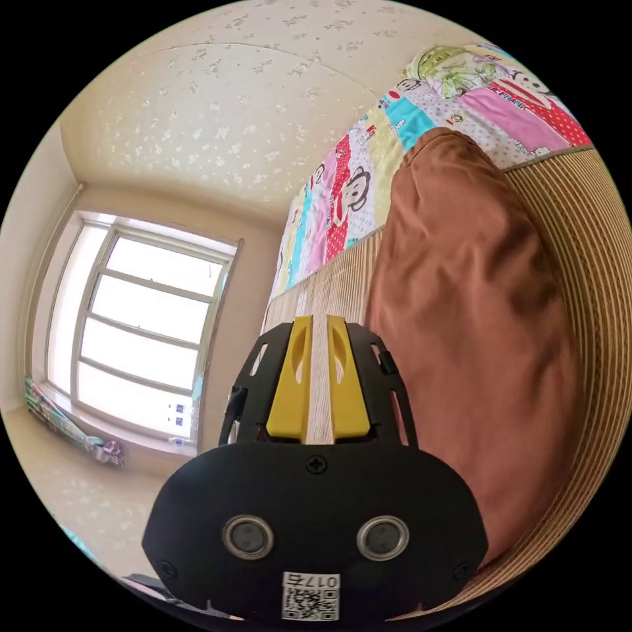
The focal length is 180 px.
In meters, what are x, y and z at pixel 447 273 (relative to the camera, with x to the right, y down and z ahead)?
(0.169, -0.061, 0.192)

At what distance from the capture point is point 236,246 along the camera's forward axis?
135.4cm

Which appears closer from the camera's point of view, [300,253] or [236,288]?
[300,253]

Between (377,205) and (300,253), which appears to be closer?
(377,205)

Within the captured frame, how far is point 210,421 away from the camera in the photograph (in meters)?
1.17

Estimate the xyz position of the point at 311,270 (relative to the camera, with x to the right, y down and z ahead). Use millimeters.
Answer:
(-14, -166, 586)

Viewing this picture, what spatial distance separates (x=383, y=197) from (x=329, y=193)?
0.36 meters

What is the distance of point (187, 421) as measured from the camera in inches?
46.16

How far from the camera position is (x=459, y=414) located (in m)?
0.14

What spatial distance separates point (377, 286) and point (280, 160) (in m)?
1.10

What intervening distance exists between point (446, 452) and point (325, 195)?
0.83 meters

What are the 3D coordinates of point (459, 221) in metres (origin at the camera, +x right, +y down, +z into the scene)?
(0.196, -0.135, 0.179)

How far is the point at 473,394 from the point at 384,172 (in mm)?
478

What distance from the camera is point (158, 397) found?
44.15 inches

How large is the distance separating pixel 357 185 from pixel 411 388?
53.1cm

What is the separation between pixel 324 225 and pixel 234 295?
100.5 cm

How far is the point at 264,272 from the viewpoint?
56.57 inches

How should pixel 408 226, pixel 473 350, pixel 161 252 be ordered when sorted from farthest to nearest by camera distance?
pixel 161 252, pixel 408 226, pixel 473 350

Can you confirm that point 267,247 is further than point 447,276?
Yes

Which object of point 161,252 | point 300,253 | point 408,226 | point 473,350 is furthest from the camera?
point 161,252

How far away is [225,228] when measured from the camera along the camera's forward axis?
52.10 inches

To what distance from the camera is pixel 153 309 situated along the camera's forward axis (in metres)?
1.20

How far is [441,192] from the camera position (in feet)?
0.67
